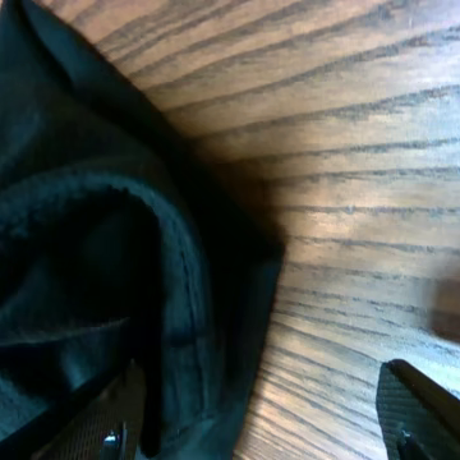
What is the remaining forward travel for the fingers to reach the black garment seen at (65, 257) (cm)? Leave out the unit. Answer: 4.0
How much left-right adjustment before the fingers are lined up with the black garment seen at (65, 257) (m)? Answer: left 0.060
